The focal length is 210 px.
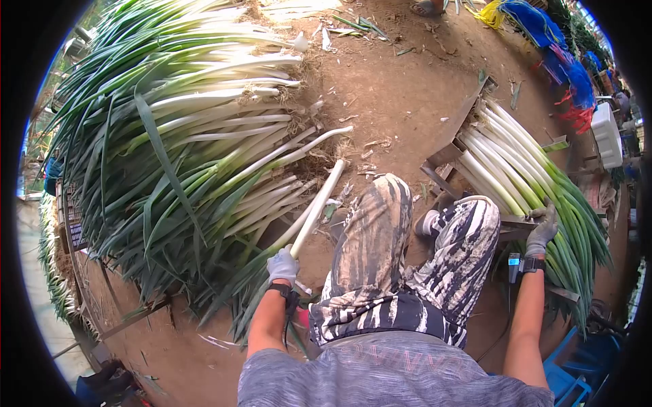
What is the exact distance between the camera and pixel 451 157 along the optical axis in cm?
45.3

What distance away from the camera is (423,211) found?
0.714 meters

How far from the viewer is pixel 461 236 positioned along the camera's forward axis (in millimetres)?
337

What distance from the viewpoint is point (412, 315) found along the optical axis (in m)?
0.321

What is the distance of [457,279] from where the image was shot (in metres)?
0.334

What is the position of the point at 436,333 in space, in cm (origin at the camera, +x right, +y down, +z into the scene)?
(18.8, 22.9, 30.6)

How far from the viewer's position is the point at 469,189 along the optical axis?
2.284 ft

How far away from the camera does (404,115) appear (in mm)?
712

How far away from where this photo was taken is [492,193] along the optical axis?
0.430m

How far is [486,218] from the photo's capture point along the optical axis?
0.984 feet
